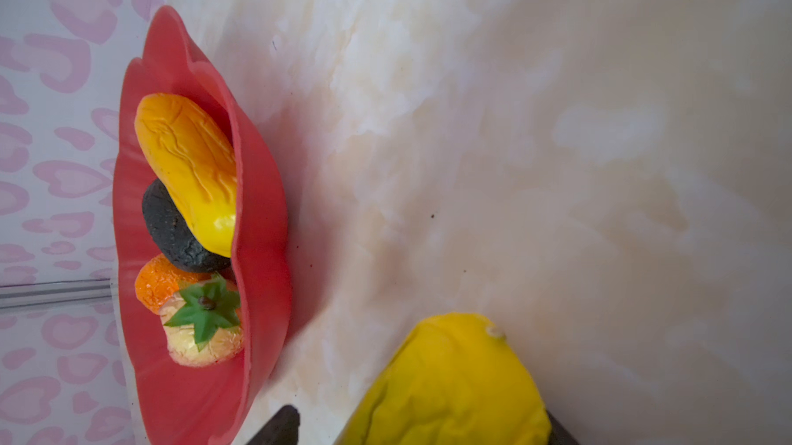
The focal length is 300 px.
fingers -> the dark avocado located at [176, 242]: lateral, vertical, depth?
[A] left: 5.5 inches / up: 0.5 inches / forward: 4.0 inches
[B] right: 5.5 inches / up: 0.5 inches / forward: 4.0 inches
[A] left: 5.5 inches / up: 0.5 inches / forward: 4.0 inches
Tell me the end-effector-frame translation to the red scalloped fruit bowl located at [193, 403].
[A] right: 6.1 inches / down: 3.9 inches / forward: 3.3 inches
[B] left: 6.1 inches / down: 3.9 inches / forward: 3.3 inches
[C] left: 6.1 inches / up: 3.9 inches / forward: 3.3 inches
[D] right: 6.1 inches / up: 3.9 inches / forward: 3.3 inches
[B] left: 6.1 inches / down: 3.9 inches / forward: 3.3 inches
